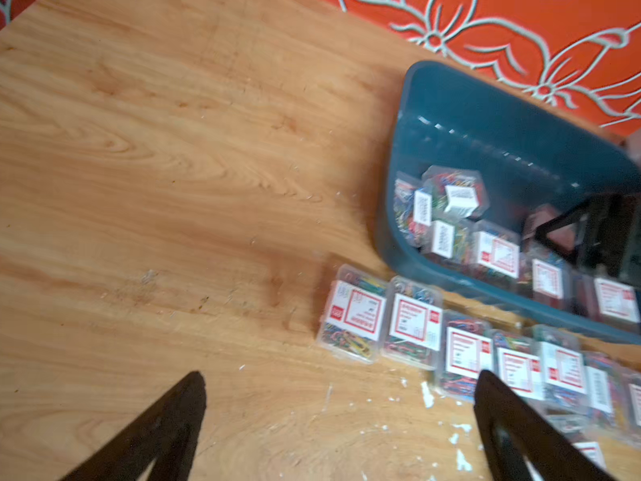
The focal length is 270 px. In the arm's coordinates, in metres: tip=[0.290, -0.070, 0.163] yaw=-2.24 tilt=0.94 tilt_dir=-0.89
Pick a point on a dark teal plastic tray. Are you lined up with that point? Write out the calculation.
Dark teal plastic tray: at (464, 126)
Going straight down, the gripper lands at: (289, 375)
Error right in the picture: about 0.212 m
Error up in the picture: about 0.283 m
Picture right, in the arm's axes = (cos(yaw), sin(yaw)) = (cos(-2.24), sin(-2.24)) = (-0.620, -0.784)
Picture up, in the arm's axes = (-sin(yaw), cos(yaw)) = (0.784, -0.620)
Move = error right * picture right + error up * picture up = 0.212 * (-0.620, -0.784) + 0.283 * (0.784, -0.620) = (0.090, -0.342) m
Goal = tip + move = (0.290, -0.070) + (0.090, -0.342) = (0.380, -0.412) m
Length of the move = sqrt(0.090^2 + (-0.342)^2) = 0.354 m
Lined up (within 0.02 m)? 0.354 >= 0.02, so no
